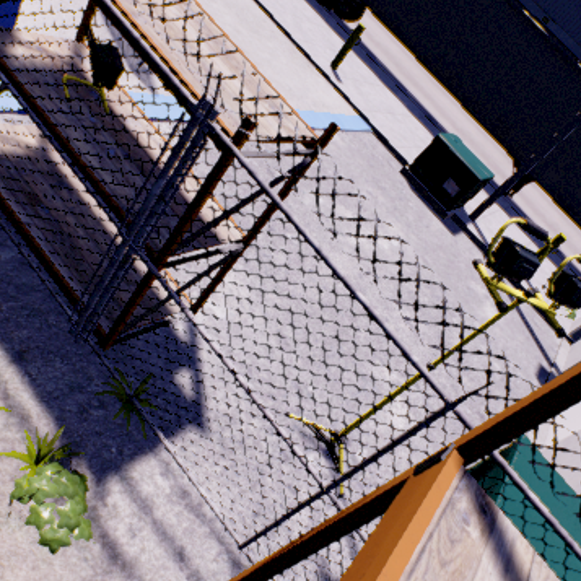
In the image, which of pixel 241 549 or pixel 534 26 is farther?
pixel 534 26

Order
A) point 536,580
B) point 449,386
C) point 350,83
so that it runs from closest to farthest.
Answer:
point 536,580, point 449,386, point 350,83

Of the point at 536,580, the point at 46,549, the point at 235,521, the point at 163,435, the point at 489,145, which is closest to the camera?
the point at 536,580

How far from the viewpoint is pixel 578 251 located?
19.3m

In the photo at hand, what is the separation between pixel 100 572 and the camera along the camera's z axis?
10.3 ft

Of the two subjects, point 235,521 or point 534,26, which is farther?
point 534,26

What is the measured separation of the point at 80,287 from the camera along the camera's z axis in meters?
4.36

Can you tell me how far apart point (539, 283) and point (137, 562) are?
1162cm

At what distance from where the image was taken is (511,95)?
15258 mm

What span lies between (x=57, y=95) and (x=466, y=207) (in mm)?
10554

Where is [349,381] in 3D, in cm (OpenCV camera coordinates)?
(67, 104, 580)

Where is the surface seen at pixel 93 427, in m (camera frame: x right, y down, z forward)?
(-1.41, 0.99, 3.72)

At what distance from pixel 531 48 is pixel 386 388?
12.9m

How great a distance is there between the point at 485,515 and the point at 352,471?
3.48 ft

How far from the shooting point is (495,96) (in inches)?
610

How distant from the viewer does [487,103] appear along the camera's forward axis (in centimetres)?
1565

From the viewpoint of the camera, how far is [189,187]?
4.46m

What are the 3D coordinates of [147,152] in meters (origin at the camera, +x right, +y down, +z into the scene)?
(-1.18, -1.14, 4.43)

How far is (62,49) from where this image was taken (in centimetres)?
469

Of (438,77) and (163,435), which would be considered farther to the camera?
(438,77)

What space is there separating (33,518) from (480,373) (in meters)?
6.56

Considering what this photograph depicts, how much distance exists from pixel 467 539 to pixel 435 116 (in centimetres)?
1925

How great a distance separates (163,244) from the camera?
11.7 ft
